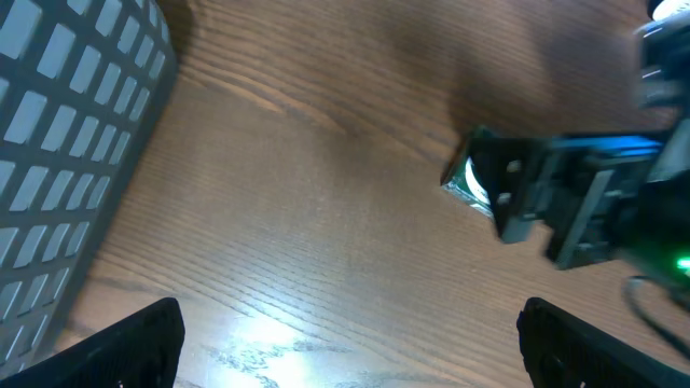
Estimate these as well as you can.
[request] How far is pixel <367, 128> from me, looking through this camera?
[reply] 32.4 cm
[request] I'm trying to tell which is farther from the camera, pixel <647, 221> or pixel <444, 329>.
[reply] pixel <444, 329>
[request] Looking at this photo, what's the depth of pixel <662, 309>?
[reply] 31.9 cm
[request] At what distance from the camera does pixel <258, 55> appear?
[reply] 32.7 cm
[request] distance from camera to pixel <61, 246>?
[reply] 24.3 cm
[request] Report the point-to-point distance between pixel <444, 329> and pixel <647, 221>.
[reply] 19.0 cm
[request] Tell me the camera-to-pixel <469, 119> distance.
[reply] 32.8 cm
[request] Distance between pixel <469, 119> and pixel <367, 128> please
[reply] 9.7 cm
